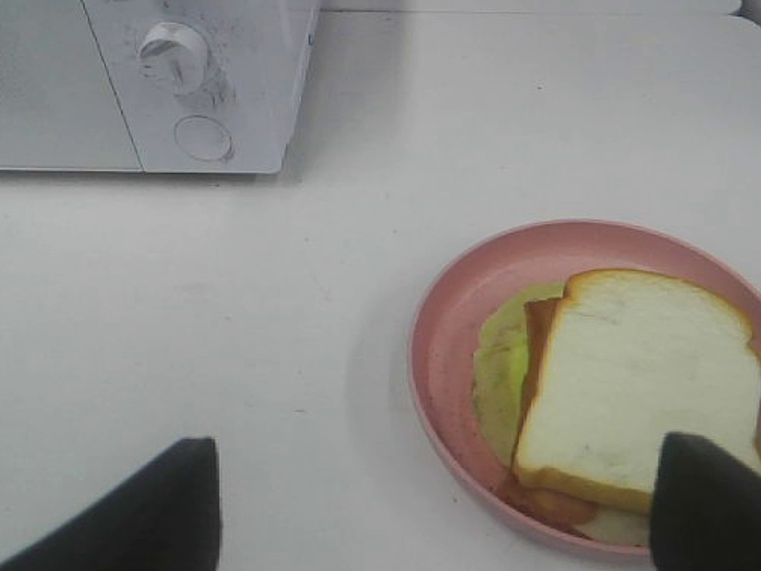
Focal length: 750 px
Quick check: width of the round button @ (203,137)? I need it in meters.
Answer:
0.03 m
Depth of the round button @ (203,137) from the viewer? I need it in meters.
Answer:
0.49 m
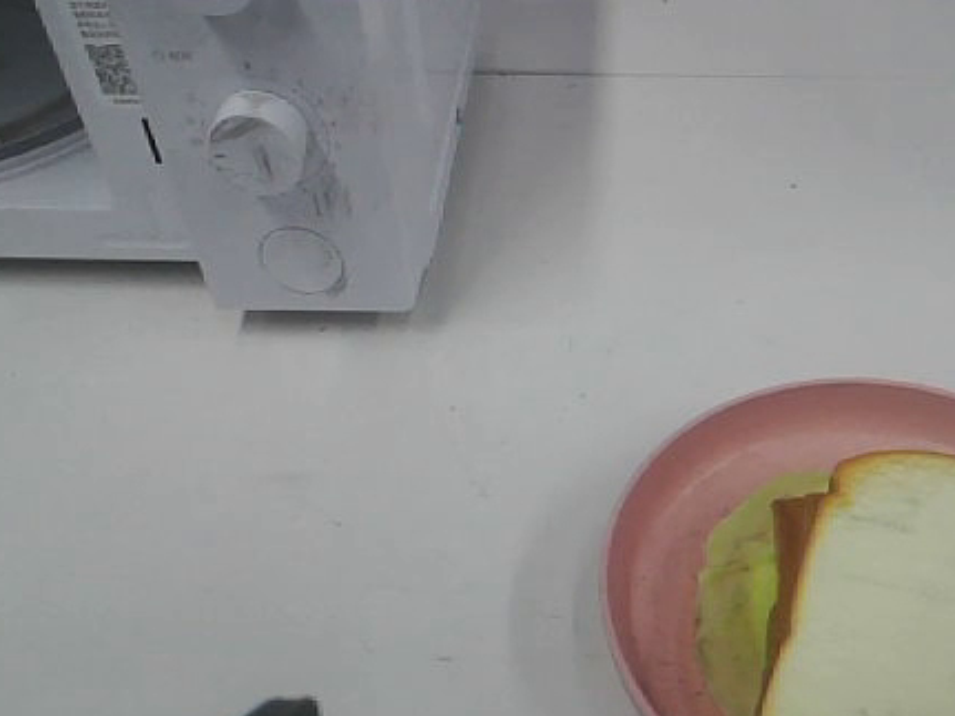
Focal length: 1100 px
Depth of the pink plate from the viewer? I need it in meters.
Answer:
0.47 m
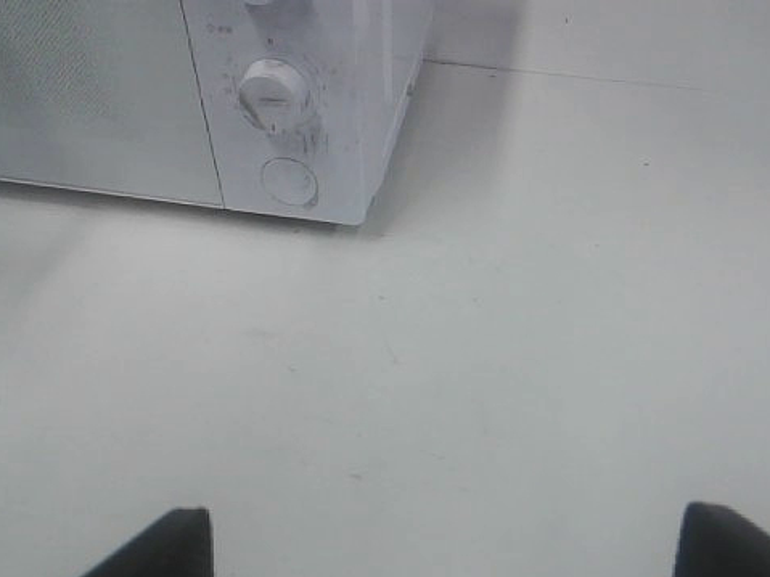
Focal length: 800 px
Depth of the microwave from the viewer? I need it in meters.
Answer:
0.45 m
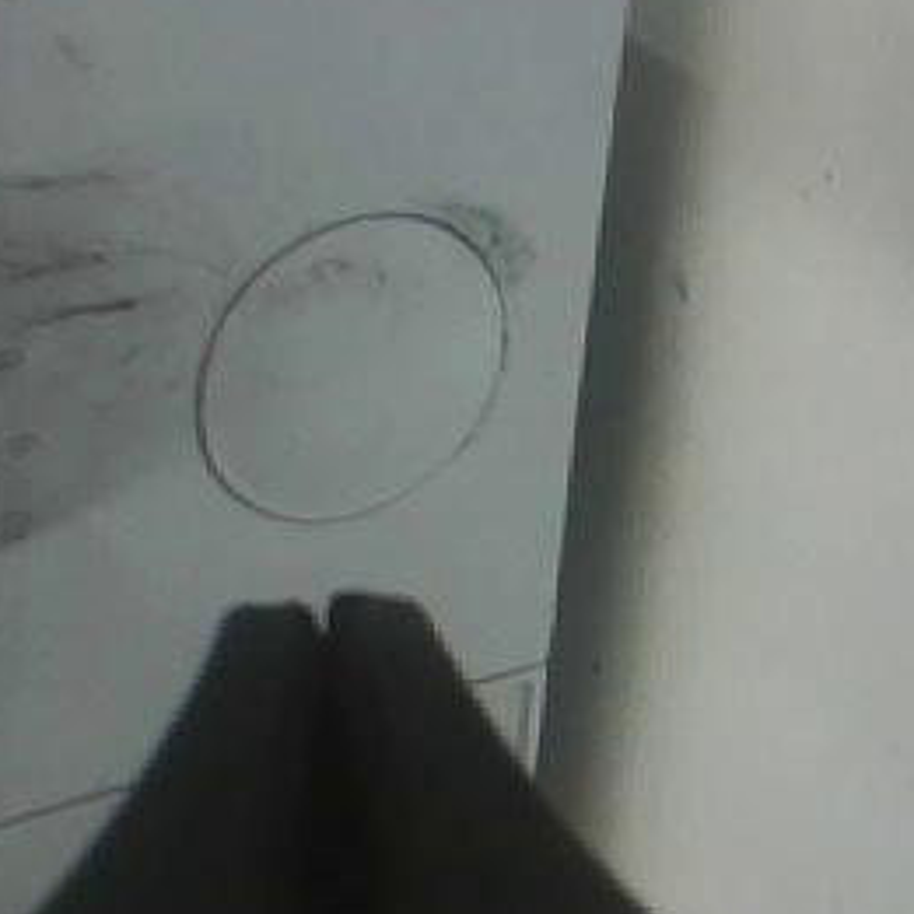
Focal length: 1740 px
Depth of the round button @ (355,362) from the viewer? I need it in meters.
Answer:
0.18 m
